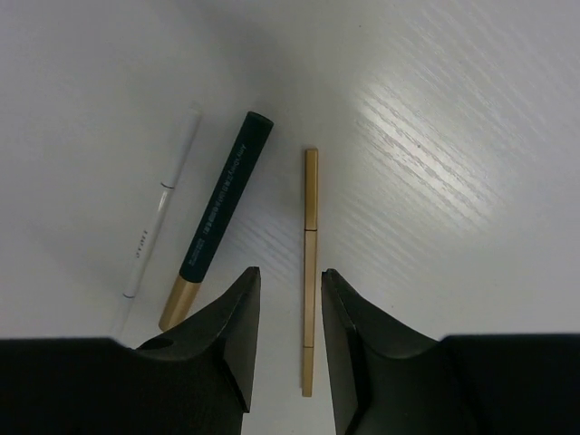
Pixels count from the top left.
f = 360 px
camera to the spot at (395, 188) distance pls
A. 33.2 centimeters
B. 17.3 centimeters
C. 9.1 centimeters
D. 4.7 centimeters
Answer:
B
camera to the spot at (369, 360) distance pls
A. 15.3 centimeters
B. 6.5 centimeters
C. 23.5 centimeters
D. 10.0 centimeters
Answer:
B
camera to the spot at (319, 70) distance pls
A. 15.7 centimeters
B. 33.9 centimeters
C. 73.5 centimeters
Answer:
A
